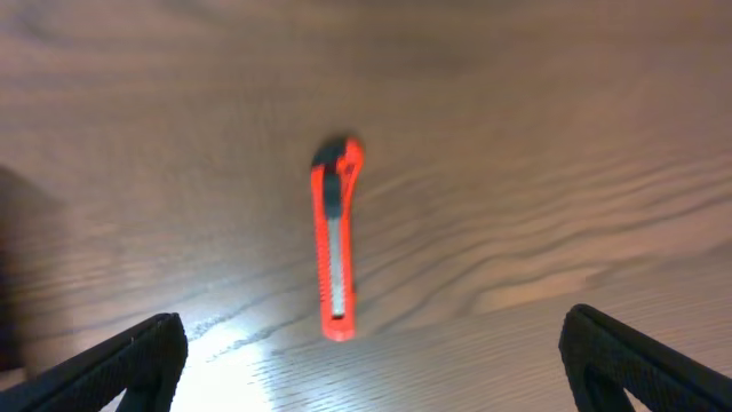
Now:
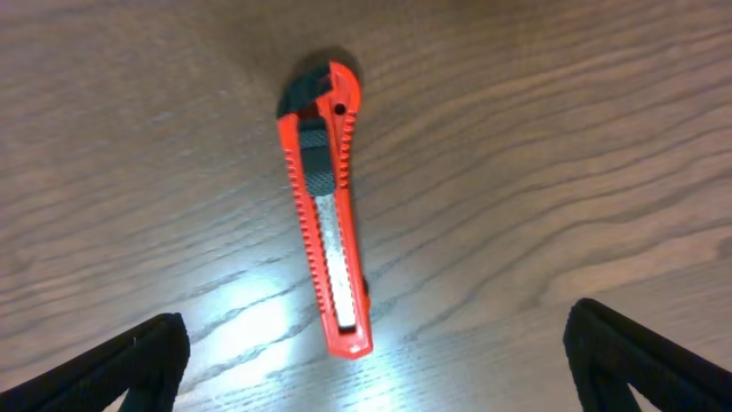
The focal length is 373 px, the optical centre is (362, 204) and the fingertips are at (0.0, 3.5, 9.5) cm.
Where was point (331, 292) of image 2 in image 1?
[330, 287]
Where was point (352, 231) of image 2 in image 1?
[349, 247]
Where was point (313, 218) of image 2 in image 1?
[325, 235]
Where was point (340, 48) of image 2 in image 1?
[353, 130]
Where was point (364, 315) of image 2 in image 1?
[351, 307]
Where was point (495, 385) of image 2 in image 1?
[439, 374]
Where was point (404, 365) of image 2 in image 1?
[374, 353]
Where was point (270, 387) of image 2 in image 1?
[274, 363]
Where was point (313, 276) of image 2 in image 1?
[319, 275]
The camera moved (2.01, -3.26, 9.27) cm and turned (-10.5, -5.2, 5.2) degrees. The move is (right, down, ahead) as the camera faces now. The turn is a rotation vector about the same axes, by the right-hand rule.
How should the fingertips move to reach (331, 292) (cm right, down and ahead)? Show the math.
In image 1: (330, 287)
Lens distortion: small
With the camera's turn undone = (330, 287) rotated by (10.5, 5.2, -5.2) degrees = (369, 218)
Disparity in y = 218 - 292 = -74 px
Pixels from centre = 218 - 204 = 14 px
Depth = (focal length * move down - pixels from centre * move ahead) / disparity = (373 * (-3.26) - 14 * 9.27) / (-74) = (-1215.98 - 129.78) / (-74) = -1345.76 / (-74) = 18.2 cm
Right of the camera = (x - centre x) * depth / focal length = (331 - 362) * 18.2 / 373 = -1.5 cm
Down from the camera = (y - centre y) * depth / focal length = (292 - 204) * 18.2 / 373 = 4.3 cm
Offset = (right, down, depth) - fingertips = (-1.5, 4.3, 18.2) - (0.0, 3.5, 9.5) = (-1.5, 0.8, 8.7) cm
Would closing now pinch that exact spot? no
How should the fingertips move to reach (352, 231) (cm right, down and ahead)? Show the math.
In image 1: (349, 247)
Lens distortion: small
With the camera's turn undone = (349, 247) rotated by (10.5, 5.2, -5.2) degrees = (384, 178)
Disparity in y = 178 - 231 = -53 px
Pixels from centre = 178 - 204 = -26 px
Depth = (focal length * move down - pixels from centre * move ahead) / disparity = (373 * (-3.26) - (-26) * 9.27) / (-53) = (-1215.98 - (-241.02)) / (-53) = -974.96 / (-53) = 18.4 cm
Right of the camera = (x - centre x) * depth / focal length = (352 - 362) * 18.4 / 373 = -0.5 cm
Down from the camera = (y - centre y) * depth / focal length = (231 - 204) * 18.4 / 373 = 1.3 cm
Offset = (right, down, depth) - fingertips = (-0.5, 1.3, 18.4) - (0.0, 3.5, 9.5) = (-0.5, -2.2, 8.9) cm
Would closing now pinch that exact spot? no
